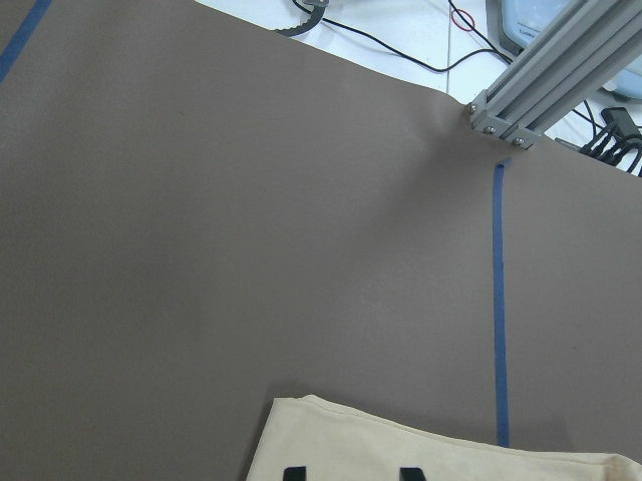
By my estimate, pixel (352, 79) is 42.1 cm from the camera.
The camera sees pixel (79, 114) at a depth of 32.1 cm.
Measured from the camera, pixel (87, 376) is 26.0 cm away.
When pixel (570, 193) and pixel (329, 19) are compared by camera distance, the farther is pixel (329, 19).
